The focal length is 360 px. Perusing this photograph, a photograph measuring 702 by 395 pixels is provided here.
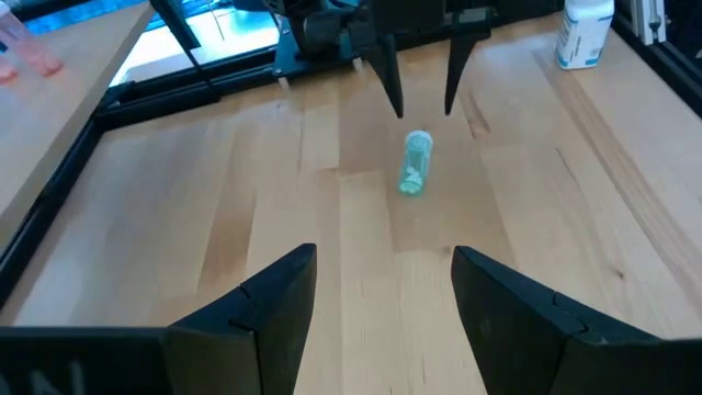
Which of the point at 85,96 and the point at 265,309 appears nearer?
the point at 265,309

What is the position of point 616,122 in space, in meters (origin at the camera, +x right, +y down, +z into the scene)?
(0.245, -0.073, 0.328)

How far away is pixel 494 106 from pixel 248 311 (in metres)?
0.375

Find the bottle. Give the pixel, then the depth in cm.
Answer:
[416, 164], 34.1 cm

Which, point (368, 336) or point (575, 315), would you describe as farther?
point (368, 336)

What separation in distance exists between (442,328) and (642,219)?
175 millimetres

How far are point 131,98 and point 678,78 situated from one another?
0.715m

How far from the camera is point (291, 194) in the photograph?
0.377 meters

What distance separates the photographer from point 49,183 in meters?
0.465

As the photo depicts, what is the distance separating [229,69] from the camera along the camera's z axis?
542 mm

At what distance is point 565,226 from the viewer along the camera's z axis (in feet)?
0.924

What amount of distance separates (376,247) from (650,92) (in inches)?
11.98

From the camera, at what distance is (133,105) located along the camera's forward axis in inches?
21.22

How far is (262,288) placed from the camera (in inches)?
2.94

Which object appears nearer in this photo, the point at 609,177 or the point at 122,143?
the point at 609,177

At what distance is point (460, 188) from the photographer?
1.076ft

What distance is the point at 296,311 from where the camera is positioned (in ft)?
0.259

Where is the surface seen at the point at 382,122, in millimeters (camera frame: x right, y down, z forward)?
(32, -90, 408)
